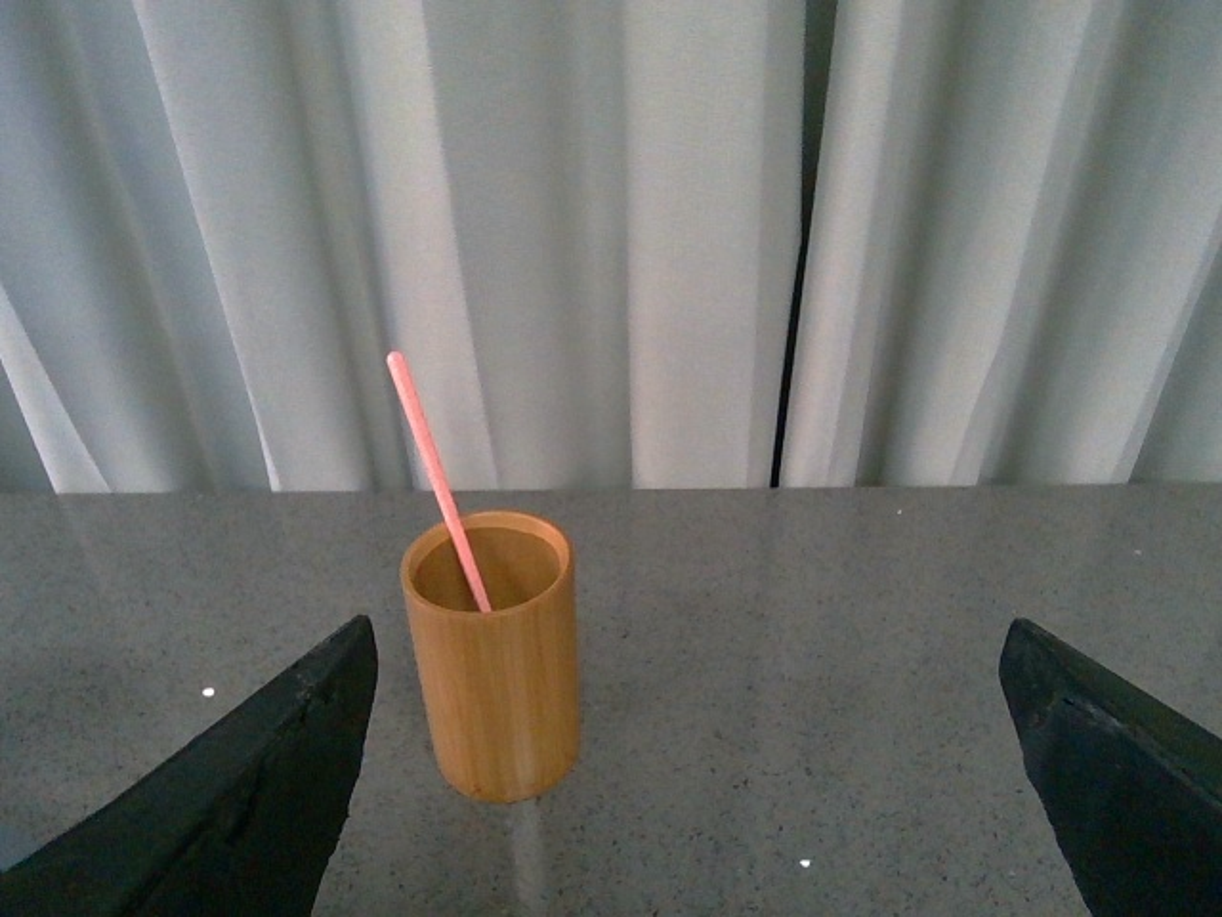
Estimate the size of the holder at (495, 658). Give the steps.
Physical span ≈ 14.7 cm
Edges: (485, 513), (496, 801)
Span in pixels = √((496 − 485)² + (801 − 513)²) = 288 px
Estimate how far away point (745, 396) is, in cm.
61.2
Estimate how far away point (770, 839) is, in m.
0.371
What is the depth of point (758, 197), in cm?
52.6
